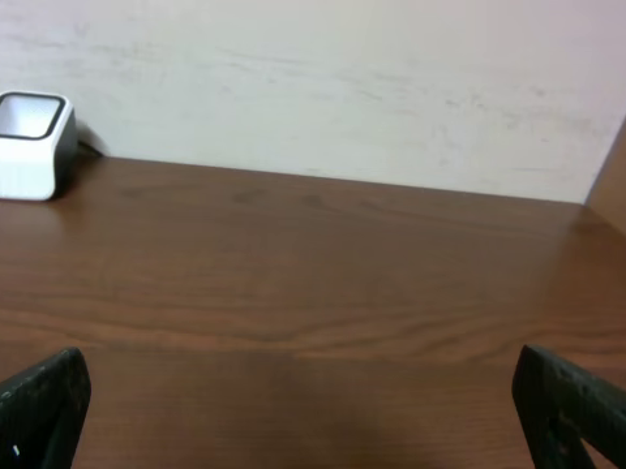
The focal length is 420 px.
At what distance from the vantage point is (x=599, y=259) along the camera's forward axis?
1.767 ft

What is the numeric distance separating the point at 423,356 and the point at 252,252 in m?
0.193

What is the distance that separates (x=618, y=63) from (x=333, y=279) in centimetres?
51.9

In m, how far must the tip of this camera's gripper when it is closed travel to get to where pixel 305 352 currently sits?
0.240

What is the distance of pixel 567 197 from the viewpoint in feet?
2.272

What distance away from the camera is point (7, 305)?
1.039ft

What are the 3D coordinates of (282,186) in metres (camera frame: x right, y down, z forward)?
(-0.043, -0.065, 0.579)

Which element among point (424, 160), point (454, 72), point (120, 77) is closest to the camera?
point (120, 77)

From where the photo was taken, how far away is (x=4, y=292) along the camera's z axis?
1.076 ft

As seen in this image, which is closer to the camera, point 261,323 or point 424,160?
point 261,323

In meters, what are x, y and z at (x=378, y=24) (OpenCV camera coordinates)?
(0.082, -0.265, 0.532)

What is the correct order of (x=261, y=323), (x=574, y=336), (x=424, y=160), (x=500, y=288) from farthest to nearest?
(x=424, y=160), (x=500, y=288), (x=574, y=336), (x=261, y=323)

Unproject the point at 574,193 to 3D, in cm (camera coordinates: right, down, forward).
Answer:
(41.7, -6.6, 69.0)

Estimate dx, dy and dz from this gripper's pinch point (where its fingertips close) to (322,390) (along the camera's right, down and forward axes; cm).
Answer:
(1.1, 7.6, 20.5)

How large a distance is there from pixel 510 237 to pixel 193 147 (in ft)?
1.443

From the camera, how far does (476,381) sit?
13.06 inches

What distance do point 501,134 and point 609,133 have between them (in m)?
0.169

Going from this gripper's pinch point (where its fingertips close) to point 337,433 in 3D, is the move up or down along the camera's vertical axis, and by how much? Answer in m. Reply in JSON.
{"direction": "down", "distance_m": 0.093}

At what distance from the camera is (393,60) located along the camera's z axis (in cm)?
55.6

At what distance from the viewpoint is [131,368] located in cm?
28.9

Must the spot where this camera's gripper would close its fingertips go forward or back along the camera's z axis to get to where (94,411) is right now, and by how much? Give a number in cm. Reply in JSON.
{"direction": "forward", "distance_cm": 16.2}

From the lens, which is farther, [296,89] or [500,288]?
[296,89]

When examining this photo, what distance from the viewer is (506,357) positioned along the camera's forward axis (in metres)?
0.359

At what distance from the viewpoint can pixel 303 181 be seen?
603 mm

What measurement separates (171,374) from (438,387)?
195 mm

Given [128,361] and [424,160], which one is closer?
[128,361]
